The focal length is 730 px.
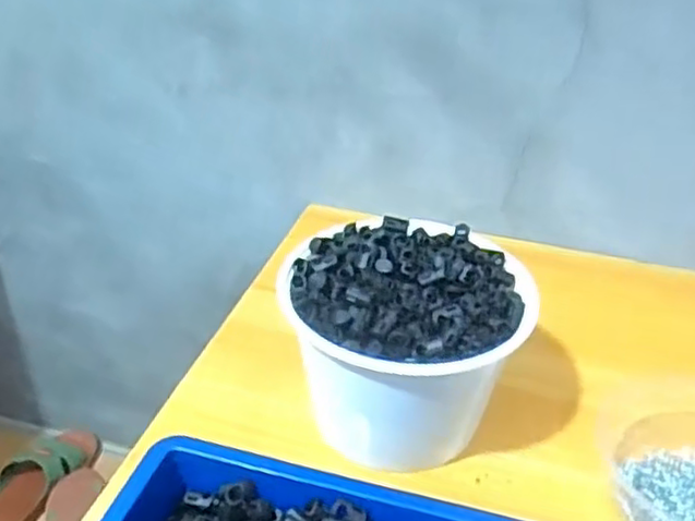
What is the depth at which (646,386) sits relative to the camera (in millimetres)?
575

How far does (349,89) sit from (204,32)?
0.535 ft

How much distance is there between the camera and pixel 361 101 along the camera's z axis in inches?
28.50

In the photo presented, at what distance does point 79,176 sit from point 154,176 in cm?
10.4

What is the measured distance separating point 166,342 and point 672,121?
2.125ft

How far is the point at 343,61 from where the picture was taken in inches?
27.96

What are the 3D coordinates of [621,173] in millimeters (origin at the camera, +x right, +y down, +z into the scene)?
(263, -83, 705)

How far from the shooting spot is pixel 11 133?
2.901ft

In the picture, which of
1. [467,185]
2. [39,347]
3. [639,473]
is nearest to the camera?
[639,473]

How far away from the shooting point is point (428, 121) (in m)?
0.716

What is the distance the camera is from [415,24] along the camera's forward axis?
663 millimetres

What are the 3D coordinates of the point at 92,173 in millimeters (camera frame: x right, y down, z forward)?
(-308, -105, 886)

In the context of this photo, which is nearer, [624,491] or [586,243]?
[624,491]

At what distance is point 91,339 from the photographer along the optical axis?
1.003 m

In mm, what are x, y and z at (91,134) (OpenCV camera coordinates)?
(-299, -147, 856)

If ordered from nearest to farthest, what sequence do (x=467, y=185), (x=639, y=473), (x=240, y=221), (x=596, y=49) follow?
1. (x=639, y=473)
2. (x=596, y=49)
3. (x=467, y=185)
4. (x=240, y=221)

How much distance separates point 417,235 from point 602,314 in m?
0.222

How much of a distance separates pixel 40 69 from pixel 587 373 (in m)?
0.657

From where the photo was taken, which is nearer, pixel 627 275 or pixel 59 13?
pixel 627 275

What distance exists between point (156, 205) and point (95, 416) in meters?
0.383

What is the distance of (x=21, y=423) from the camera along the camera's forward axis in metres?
1.199

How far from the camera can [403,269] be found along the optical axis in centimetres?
48.9

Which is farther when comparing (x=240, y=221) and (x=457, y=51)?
(x=240, y=221)
